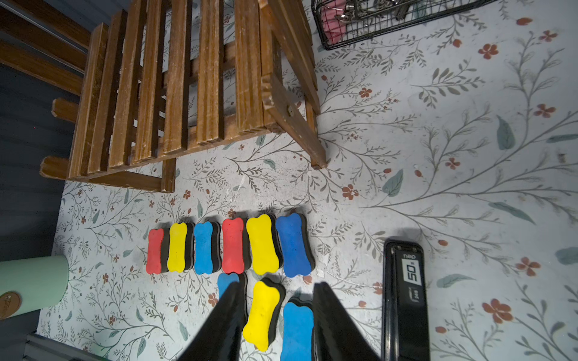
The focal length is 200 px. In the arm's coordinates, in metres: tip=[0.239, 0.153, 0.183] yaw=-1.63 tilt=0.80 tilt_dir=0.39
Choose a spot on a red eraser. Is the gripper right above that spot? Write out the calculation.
Red eraser: pixel (235, 238)
Where the gripper would land: (339, 254)
Offset right in the image ~ -0.140 m
Offset up in the image ~ 0.016 m
Image right, in the arm's axes = (cos(yaw), sin(yaw)) = (cos(-1.63), sin(-1.63)) = (-0.059, -0.998)
Image up, in the arm's axes = (-sin(yaw), cos(yaw)) = (0.998, -0.059)
Move = offset right * image right + offset up * image up = -0.140 * (-0.059, -0.998) + 0.016 * (0.998, -0.059) = (0.024, 0.139) m
Goal = tip + move = (0.239, 0.153) + (0.024, 0.139) = (0.263, 0.292) m
Length of the move = sqrt(0.024**2 + 0.139**2) = 0.141 m
Lined up (within 0.02 m)? 0.141 >= 0.02, so no
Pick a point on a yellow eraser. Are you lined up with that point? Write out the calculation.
Yellow eraser: pixel (259, 226)
Where the gripper would land: (339, 254)
Offset right in the image ~ -0.102 m
Offset up in the image ~ 0.031 m
Image right, in the arm's axes = (cos(yaw), sin(yaw)) = (cos(-1.63), sin(-1.63)) = (-0.059, -0.998)
Image up, in the arm's axes = (-sin(yaw), cos(yaw)) = (0.998, -0.059)
Move = offset right * image right + offset up * image up = -0.102 * (-0.059, -0.998) + 0.031 * (0.998, -0.059) = (0.037, 0.100) m
Goal = tip + move = (0.239, 0.153) + (0.037, 0.100) = (0.276, 0.253) m
Length of the move = sqrt(0.037**2 + 0.100**2) = 0.107 m
Lined up (within 0.02 m)? 0.107 >= 0.02, so no
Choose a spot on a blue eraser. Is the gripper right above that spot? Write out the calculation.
Blue eraser: pixel (290, 224)
Where the gripper would land: (339, 254)
Offset right in the image ~ -0.057 m
Offset up in the image ~ 0.033 m
Image right, in the arm's axes = (cos(yaw), sin(yaw)) = (cos(-1.63), sin(-1.63)) = (-0.059, -0.998)
Image up, in the arm's axes = (-sin(yaw), cos(yaw)) = (0.998, -0.059)
Move = offset right * image right + offset up * image up = -0.057 * (-0.059, -0.998) + 0.033 * (0.998, -0.059) = (0.036, 0.055) m
Goal = tip + move = (0.239, 0.153) + (0.036, 0.055) = (0.275, 0.208) m
Length of the move = sqrt(0.036**2 + 0.055**2) = 0.066 m
Lined up (within 0.02 m)? 0.066 >= 0.02, so no
